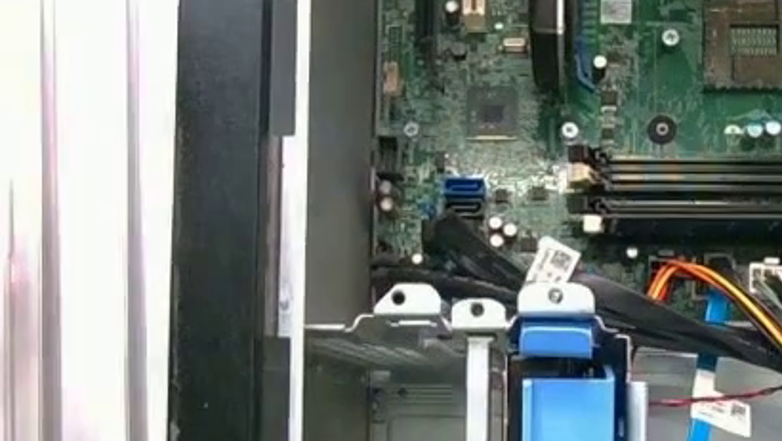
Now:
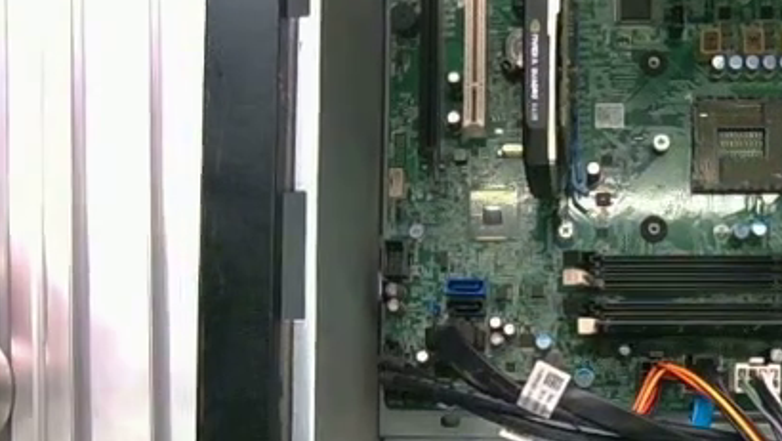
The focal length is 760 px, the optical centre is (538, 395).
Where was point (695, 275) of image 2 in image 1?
[706, 175]
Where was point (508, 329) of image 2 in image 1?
[508, 230]
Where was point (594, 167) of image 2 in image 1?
[600, 60]
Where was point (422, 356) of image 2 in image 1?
[417, 258]
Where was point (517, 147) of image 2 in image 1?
[519, 42]
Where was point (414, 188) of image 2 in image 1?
[410, 84]
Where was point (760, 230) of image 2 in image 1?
[774, 129]
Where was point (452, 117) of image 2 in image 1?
[451, 7]
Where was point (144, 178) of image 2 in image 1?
[119, 78]
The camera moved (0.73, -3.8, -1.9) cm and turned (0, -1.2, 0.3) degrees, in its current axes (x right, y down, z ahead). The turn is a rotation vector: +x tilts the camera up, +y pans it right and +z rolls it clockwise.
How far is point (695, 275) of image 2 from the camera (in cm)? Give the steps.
In image 1: (706, 175)
Lens distortion: small
With the camera's turn undone = (706, 175) rotated by (0, 1.2, -0.3) degrees = (722, 173)
Disparity in y = 173 - 275 = -102 px
Pixels from centre = 173 - 395 = -222 px
Depth = (focal length * move down - pixels from centre * move ahead) / disparity = (760 * (-3.8) - (-222) * (-1.9)) / (-102) = (-2888 - 421.8) / (-102) = -3309.8 / (-102) = 32.4 cm
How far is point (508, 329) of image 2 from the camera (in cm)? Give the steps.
In image 1: (508, 230)
Lens distortion: small
With the camera's turn undone = (508, 230) rotated by (0, 1.2, -0.3) degrees = (523, 230)
Disparity in y = 230 - 329 = -99 px
Pixels from centre = 230 - 395 = -165 px
Depth = (focal length * move down - pixels from centre * move ahead) / disparity = (760 * (-3.8) - (-165) * (-1.9)) / (-99) = (-2888 - 313.5) / (-99) = -3201.5 / (-99) = 32.3 cm
